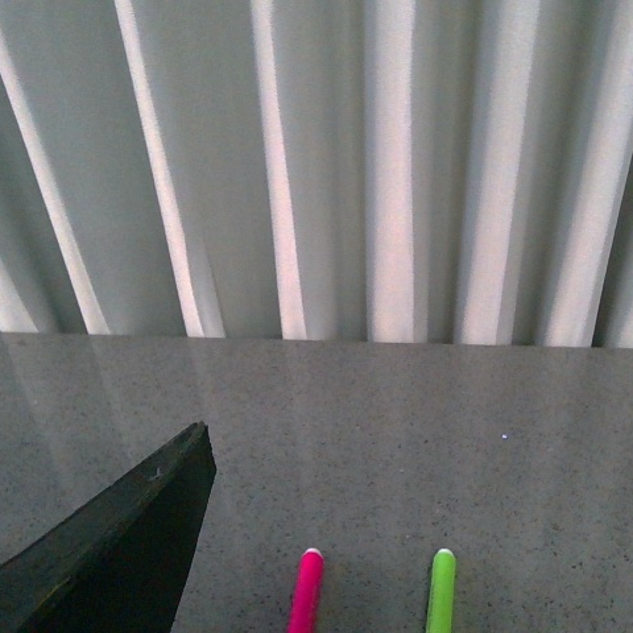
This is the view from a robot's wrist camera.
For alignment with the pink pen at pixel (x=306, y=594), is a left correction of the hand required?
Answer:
Yes.
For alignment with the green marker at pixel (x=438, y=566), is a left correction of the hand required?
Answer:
No.
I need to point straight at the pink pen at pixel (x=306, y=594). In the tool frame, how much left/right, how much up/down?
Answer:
6 centimeters left / 27 centimeters down.
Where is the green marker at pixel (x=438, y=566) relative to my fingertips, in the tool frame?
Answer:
4 centimeters right / 27 centimeters down / 16 centimeters forward.
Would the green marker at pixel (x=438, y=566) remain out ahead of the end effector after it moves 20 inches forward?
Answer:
No.
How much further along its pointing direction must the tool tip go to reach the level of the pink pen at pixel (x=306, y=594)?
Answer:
Around 14 centimeters.
